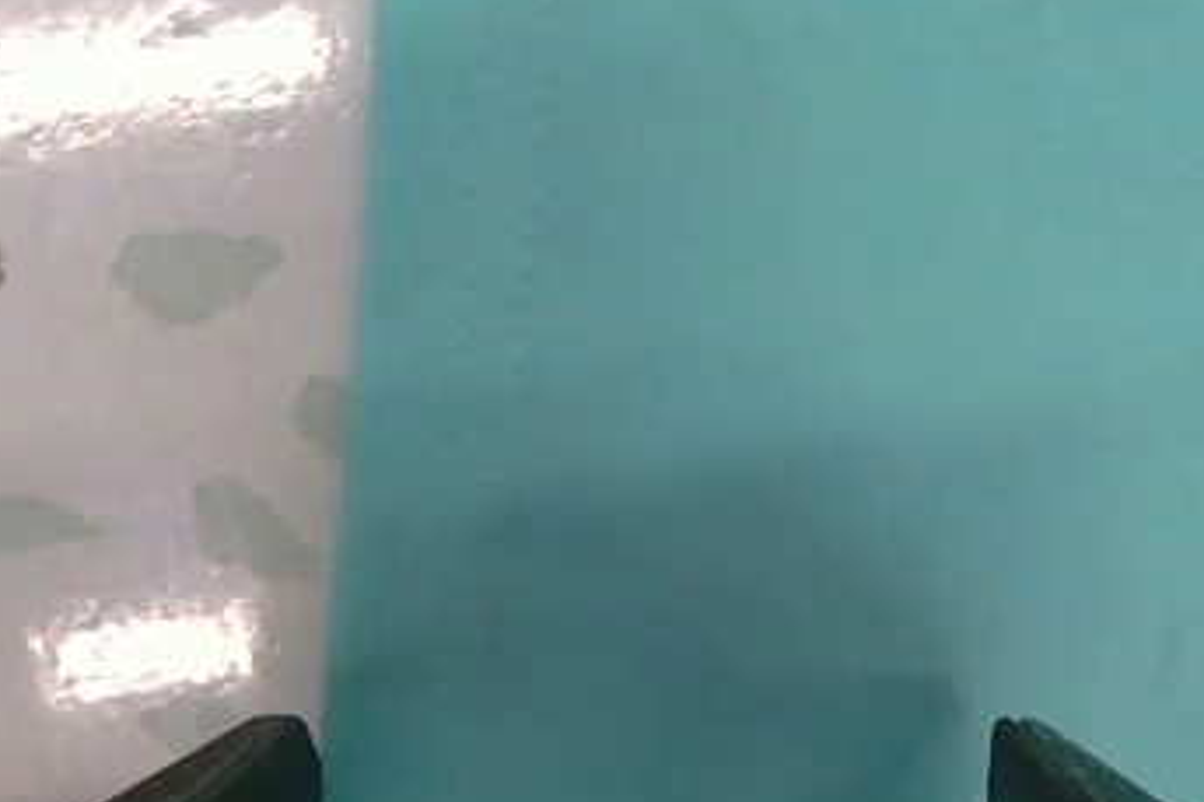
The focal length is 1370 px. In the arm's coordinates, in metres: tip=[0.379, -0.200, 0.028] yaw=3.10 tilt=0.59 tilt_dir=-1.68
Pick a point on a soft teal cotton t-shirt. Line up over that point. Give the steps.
Soft teal cotton t-shirt: pixel (1114, 208)
Spot straight below the gripper: (646, 704)
Offset right in the image ≈ 0.051 m
Offset up in the image ≈ 0.058 m
Image right, in the arm's axes = (cos(yaw), sin(yaw)) = (cos(3.10), sin(3.10)) = (-0.999, 0.042)
Image up, in the arm's axes = (-sin(yaw), cos(yaw)) = (-0.042, -0.999)
Move = offset right × image right + offset up × image up = 0.051 × (-0.999, 0.042) + 0.058 × (-0.042, -0.999) = (-0.053, -0.056) m
Goal = tip + move = (0.379, -0.200) + (-0.053, -0.056) = (0.326, -0.256) m
Length of the move = √((-0.053)² + (-0.056)²) = 0.077 m
Lined up before moving (within 0.02 m)? 0.077 ≥ 0.02, so no
